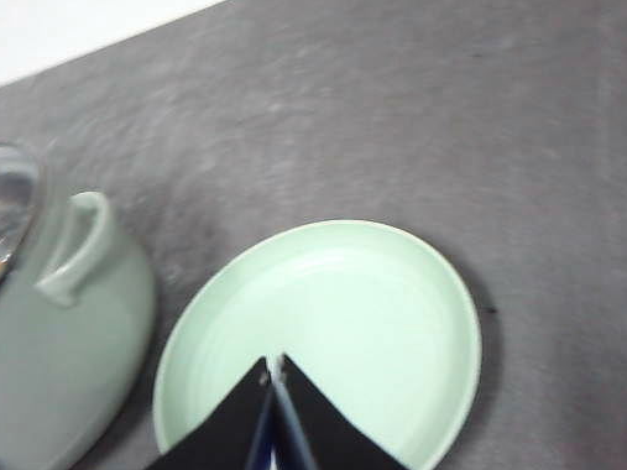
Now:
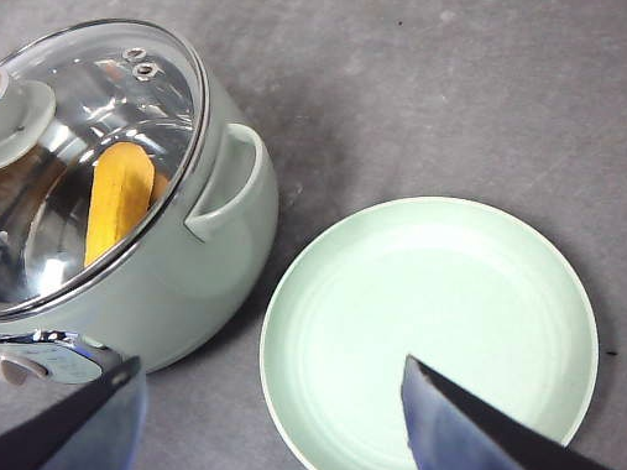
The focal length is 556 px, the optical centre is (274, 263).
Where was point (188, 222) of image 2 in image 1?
[39, 285]
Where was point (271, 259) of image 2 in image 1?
[156, 341]
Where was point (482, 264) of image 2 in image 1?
[354, 274]
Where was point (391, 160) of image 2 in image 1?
[255, 222]
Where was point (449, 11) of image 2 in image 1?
[275, 104]
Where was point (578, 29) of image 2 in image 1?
[380, 84]
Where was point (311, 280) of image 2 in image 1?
[199, 342]
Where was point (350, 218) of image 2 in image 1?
[224, 270]
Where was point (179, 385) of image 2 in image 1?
out of view
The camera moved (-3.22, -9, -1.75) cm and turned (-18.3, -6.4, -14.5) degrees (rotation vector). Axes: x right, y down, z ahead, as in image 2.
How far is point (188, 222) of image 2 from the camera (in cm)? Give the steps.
Match in image 1: (39, 285)
Lens distortion: small
Without the rotation = (39, 285) rotated by (18.3, 6.4, 14.5) degrees = (123, 54)
Shift in y = 54 − 222 = -168 px
Pixels from centre = 54 − 263 = -209 px
Depth = (focal length × move down − pixels from centre × move ahead) ÷ shift = (556 × (-9) − (-209) × (-1.75)) ÷ (-168) = (-5004 − 365.75) ÷ (-168) = -5369.75 ÷ (-168) = 32.0 cm
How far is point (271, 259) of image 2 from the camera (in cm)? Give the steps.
Match in image 1: (156, 341)
Lens distortion: small
Without the rotation = (156, 341) rotated by (18.3, 6.4, 14.5) degrees = (225, 139)
Shift in y = 139 − 259 = -120 px
Pixels from centre = 139 − 263 = -124 px
Depth = (focal length × move down − pixels from centre × move ahead) ÷ shift = (556 × (-9) − (-124) × (-1.75)) ÷ (-120) = (-5004 − 217) ÷ (-120) = -5221 ÷ (-120) = 43.5 cm
